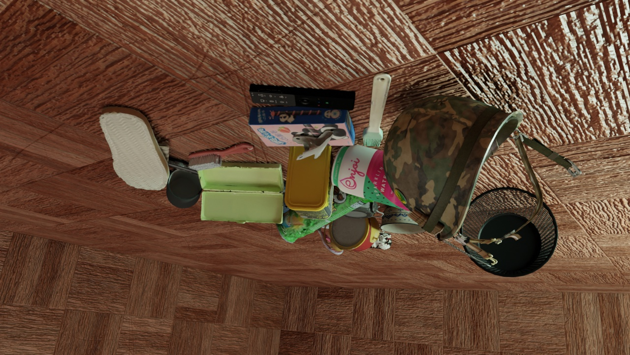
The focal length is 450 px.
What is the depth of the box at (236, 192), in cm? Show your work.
Opposite edges: (201, 192), (283, 192)
True size across the view ≈ 17.6 cm
Size in the image = 283 − 201 = 82 px
Depth = focal length × true size / size in the image = 450 × 17.6 / 82 = 96.6 cm
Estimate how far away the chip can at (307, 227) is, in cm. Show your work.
Opposite edges: (281, 237), (359, 197)
True size across the view ≈ 18.6 cm
Size in the image = √((359 − 281)² + (237 − 197)²) = 88 px
Depth = focal length × true size / size in the image = 450 × 18.6 / 88 = 95.1 cm
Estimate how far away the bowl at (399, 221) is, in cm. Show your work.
Opposite edges: (380, 224), (424, 230)
True size across the view ≈ 11.1 cm
Size in the image = √((424 − 380)² + (230 − 224)²) = 44 px
Depth = focal length × true size / size in the image = 450 × 11.1 / 44 = 113.5 cm
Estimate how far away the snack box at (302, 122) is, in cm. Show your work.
Opposite edges: (249, 126), (354, 126)
True size across the view ≈ 16.6 cm
Size in the image = 354 − 249 = 105 px
Depth = focal length × true size / size in the image = 450 × 16.6 / 105 = 71.1 cm
